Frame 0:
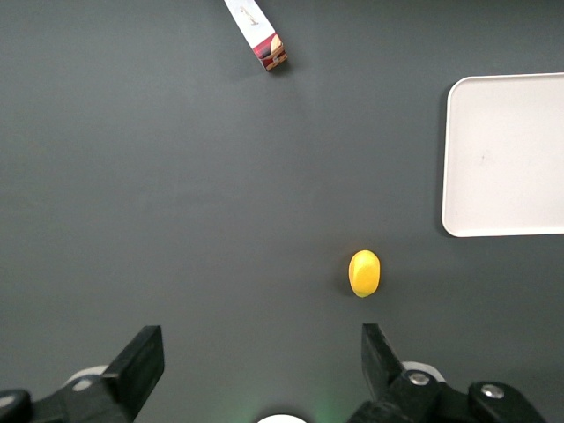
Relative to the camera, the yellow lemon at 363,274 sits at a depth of 57 centimeters.
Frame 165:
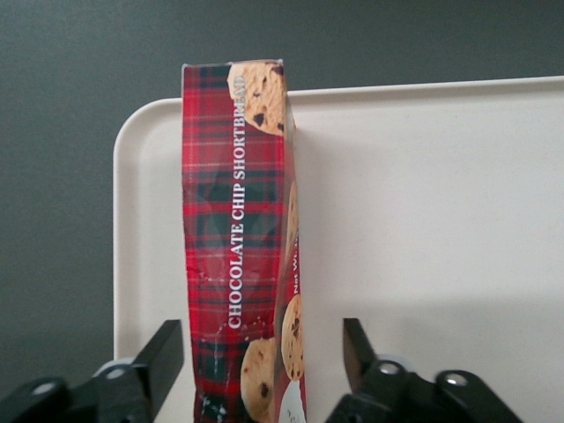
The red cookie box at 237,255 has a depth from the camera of 13 centimeters.
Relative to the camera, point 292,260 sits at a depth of 16 centimeters.
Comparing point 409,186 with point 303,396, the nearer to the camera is point 303,396.
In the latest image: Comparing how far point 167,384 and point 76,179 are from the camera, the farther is point 76,179.
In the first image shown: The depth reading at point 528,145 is 57 centimeters.
